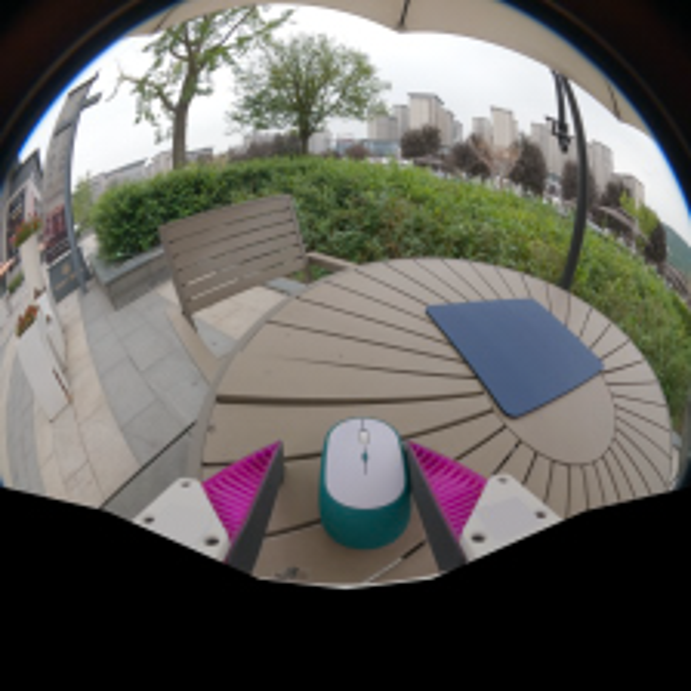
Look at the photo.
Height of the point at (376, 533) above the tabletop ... 2.5 cm
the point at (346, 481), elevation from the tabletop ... 5.0 cm
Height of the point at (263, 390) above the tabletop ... 0.0 cm
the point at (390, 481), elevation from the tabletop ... 4.7 cm
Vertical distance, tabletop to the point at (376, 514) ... 4.3 cm
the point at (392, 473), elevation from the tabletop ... 4.7 cm
